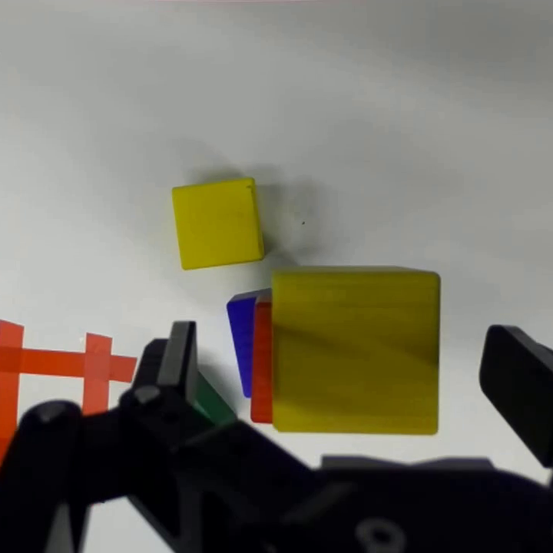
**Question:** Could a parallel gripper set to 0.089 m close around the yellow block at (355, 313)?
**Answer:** yes

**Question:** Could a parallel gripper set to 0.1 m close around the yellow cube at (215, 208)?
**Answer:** yes

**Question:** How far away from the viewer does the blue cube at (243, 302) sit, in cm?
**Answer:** Estimated at 25.9 cm.

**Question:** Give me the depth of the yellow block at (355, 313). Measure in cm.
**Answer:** Looks like 15.6 cm.

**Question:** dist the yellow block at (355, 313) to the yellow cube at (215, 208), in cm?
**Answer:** Around 16.6 cm.

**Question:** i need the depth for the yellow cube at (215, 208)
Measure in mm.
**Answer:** Roughly 307 mm.

